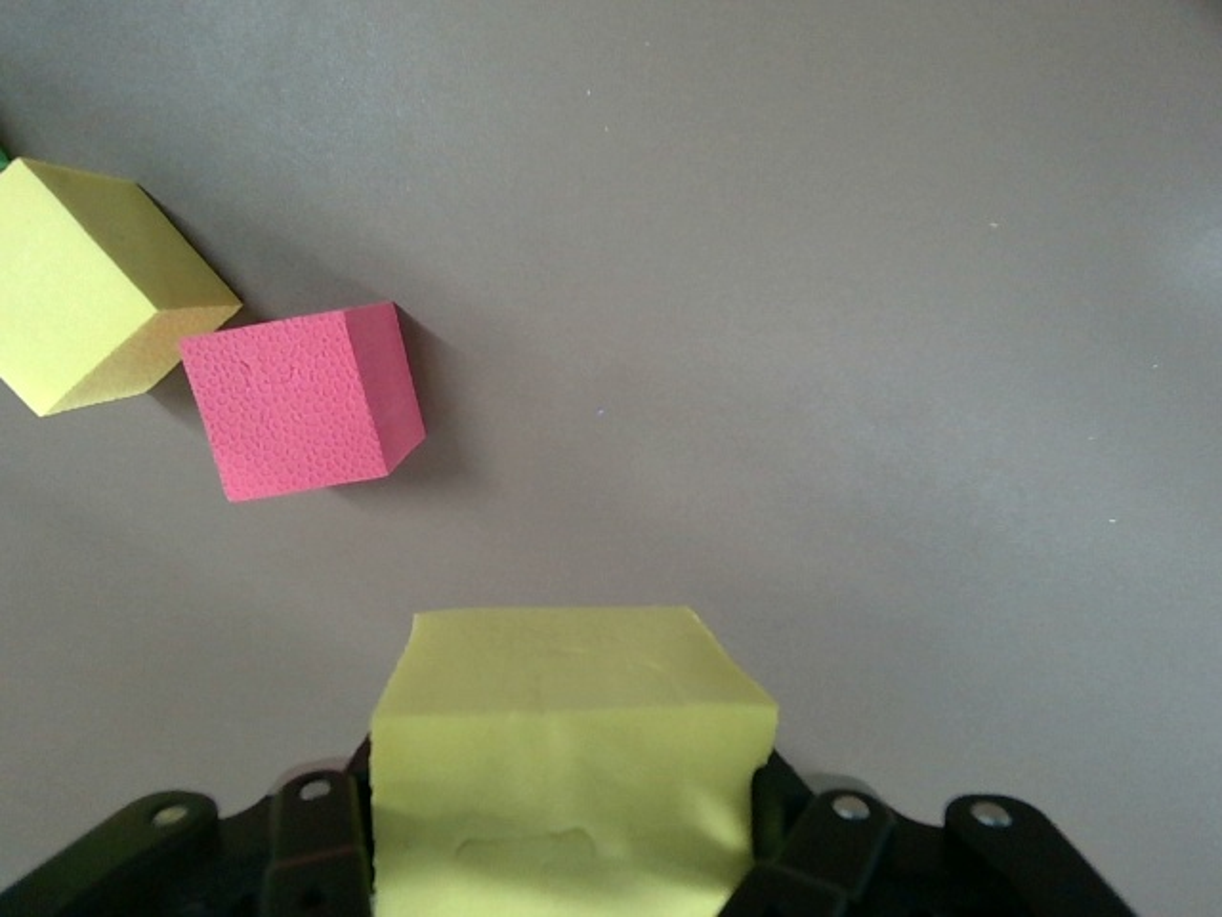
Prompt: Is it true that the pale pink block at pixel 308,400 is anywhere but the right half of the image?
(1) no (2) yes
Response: (2)

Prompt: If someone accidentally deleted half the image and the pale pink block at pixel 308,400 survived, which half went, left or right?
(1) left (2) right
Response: (2)

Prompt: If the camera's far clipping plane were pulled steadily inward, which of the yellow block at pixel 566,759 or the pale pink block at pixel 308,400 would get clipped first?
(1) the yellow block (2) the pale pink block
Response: (2)

